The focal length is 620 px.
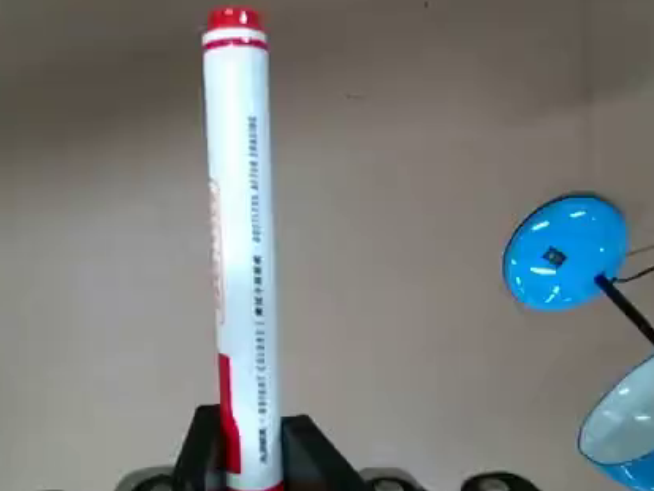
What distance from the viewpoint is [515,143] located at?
23.99 inches

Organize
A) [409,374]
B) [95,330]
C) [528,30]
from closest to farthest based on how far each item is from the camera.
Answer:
[528,30] < [95,330] < [409,374]

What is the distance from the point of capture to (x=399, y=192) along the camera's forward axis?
611mm

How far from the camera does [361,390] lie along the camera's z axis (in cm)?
73.0

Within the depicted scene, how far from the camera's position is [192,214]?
579 millimetres

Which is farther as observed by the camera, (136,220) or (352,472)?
(136,220)

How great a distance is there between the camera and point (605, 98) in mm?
605

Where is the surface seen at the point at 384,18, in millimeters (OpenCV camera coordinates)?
(49, -197, 525)

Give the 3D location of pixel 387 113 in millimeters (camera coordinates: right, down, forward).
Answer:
(55, -123, 568)

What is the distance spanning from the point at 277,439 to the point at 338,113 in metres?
0.45

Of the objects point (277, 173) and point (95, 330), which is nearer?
point (277, 173)

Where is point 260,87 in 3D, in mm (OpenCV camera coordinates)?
(-15, -36, 137)

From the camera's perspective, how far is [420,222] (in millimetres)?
633

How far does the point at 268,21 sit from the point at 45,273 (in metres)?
0.32

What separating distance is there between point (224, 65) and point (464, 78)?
47.1cm

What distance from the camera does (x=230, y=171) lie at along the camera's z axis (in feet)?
0.45

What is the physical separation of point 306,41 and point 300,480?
45.5 cm

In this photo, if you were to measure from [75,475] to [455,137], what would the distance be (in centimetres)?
57.3

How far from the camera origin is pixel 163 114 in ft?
1.73

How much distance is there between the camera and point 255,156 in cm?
13.8

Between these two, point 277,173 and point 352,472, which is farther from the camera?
point 277,173

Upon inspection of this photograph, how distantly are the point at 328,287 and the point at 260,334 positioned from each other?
0.51 m

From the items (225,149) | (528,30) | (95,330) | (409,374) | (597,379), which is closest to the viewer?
(225,149)
